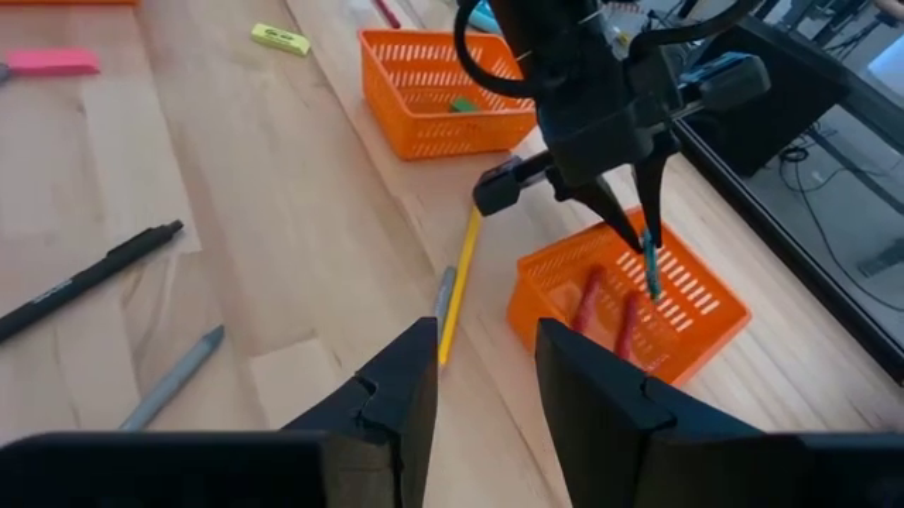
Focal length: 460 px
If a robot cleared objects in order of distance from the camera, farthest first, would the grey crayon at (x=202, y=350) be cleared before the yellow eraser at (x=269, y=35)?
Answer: no
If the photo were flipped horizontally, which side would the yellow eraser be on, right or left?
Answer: right
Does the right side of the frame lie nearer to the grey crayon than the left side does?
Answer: no
